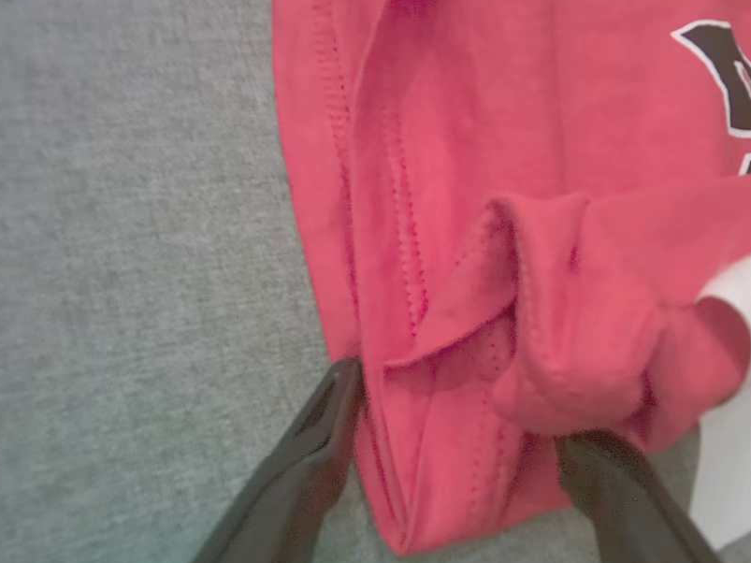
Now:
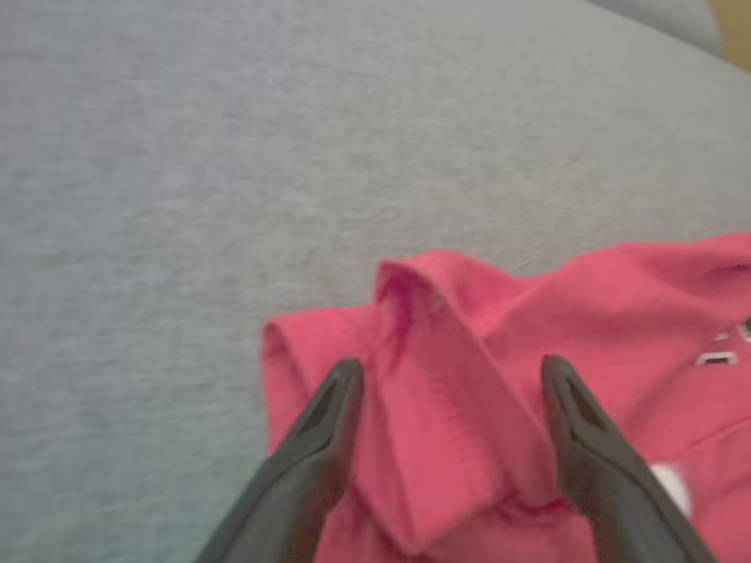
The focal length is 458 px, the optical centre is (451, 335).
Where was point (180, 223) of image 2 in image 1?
[201, 380]
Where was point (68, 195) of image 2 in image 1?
[38, 383]
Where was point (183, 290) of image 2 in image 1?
[236, 481]
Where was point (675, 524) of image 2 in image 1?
on the gripper
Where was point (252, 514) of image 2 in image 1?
on the gripper
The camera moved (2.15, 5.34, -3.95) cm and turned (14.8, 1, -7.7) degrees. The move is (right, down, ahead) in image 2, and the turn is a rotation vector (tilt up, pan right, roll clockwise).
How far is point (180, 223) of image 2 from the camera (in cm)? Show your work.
In image 1: (201, 380)
Lens distortion: small
Without the rotation = (201, 380) rotated by (-14.8, -1, 7.7) degrees = (165, 468)
Parallax in y = 468 - 223 = 245 px
Pixels from centre = 468 - 335 = 133 px
Depth = (focal length * move down - pixels from centre * move ahead) / parallax = (458 * 5.34 - 133 * (-3.95)) / 245 = (2445.72 - (-525.35)) / 245 = 2971.07 / 245 = 12.1 cm
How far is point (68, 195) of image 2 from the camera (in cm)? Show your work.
In image 1: (38, 383)
Lens distortion: too large to triangulate
Depth by eye ≈ 11.2 cm
